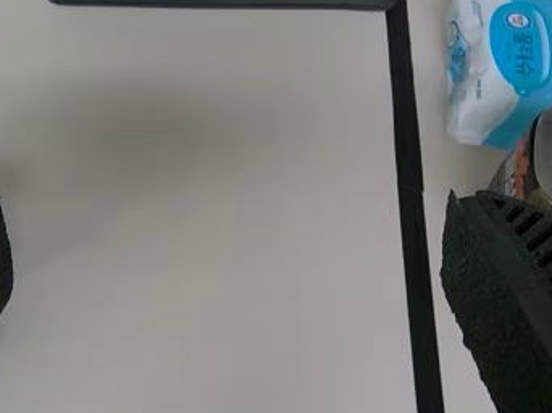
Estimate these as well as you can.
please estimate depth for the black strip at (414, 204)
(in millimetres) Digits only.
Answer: 472
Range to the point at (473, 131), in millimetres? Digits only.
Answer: 467
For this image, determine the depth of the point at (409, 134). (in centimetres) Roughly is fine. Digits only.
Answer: 49
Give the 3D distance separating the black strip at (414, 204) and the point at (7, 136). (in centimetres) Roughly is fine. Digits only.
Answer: 32
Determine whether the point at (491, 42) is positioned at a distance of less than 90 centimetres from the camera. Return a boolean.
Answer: True
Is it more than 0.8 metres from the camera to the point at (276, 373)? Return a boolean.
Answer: False
